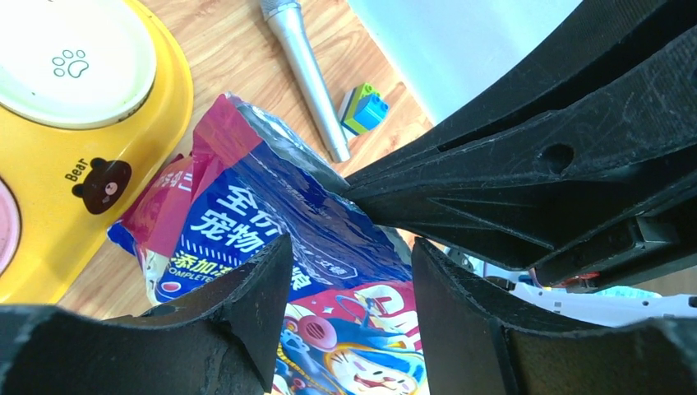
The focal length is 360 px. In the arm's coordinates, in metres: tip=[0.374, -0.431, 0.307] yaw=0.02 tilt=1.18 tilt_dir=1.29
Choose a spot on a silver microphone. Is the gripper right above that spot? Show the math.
Silver microphone: at (303, 70)
Going straight down, the gripper lands at: (351, 242)
Error right in the picture ≈ 0.103 m (measured in the arm's xy plane; from this camera angle, the point appears left of the landing spot)
Error up in the picture ≈ 0.239 m
Picture right, in the arm's axes = (cos(yaw), sin(yaw)) = (cos(0.02), sin(0.02)) = (1.000, 0.020)
Picture up, in the arm's axes = (-sin(yaw), cos(yaw)) = (-0.020, 1.000)
Move = error right × picture right + error up × picture up = 0.103 × (1.000, 0.020) + 0.239 × (-0.020, 1.000) = (0.098, 0.241) m
Target = tip + move = (0.374, -0.431) + (0.098, 0.241) = (0.472, -0.190) m
Distance to move = √(0.098² + 0.241²) = 0.260 m
Lined up (within 0.02 m)? 0.260 ≥ 0.02, so no
